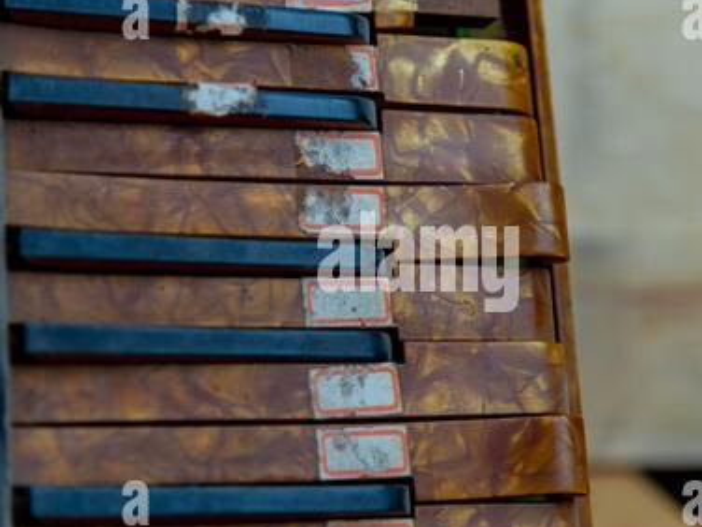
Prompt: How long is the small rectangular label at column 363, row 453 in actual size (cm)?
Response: 2.2 cm

